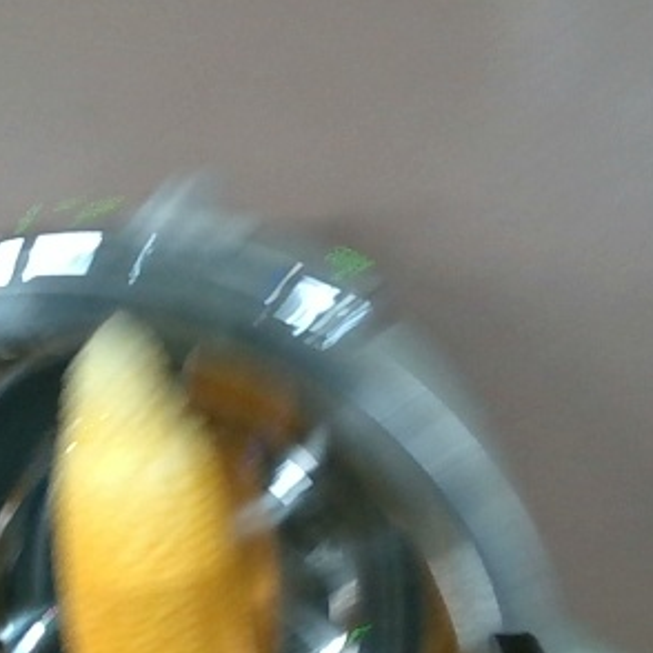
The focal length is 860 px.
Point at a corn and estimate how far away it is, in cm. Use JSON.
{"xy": [156, 609], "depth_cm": 19.1}
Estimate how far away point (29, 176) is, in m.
0.332
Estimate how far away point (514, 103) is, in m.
0.314
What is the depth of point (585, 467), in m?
0.326
